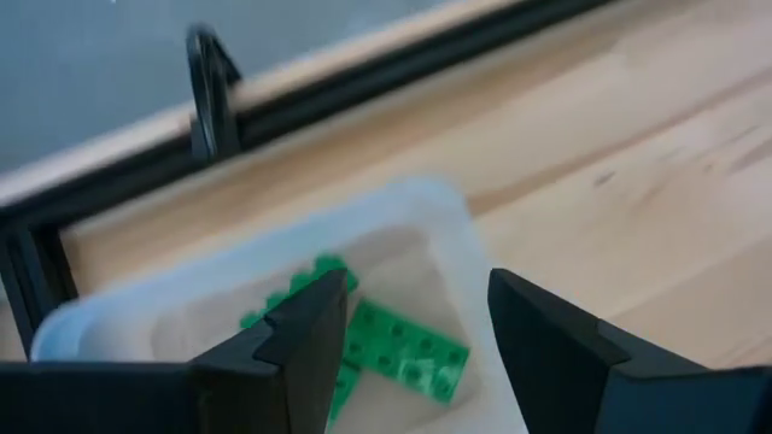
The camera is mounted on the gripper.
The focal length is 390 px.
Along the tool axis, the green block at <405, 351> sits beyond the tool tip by 0.07 m.
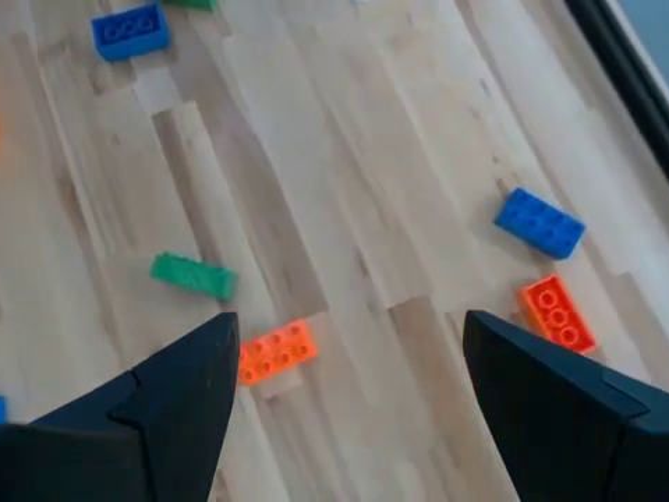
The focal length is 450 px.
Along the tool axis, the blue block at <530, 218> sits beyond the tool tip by 0.27 m.
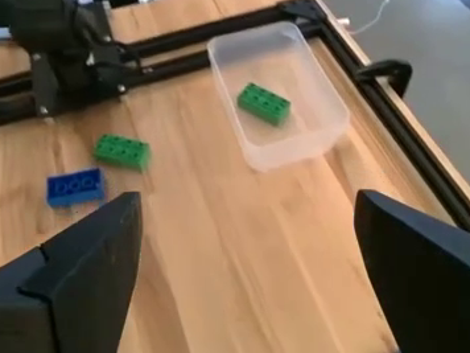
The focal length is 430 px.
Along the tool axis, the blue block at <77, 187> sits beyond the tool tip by 0.36 m.
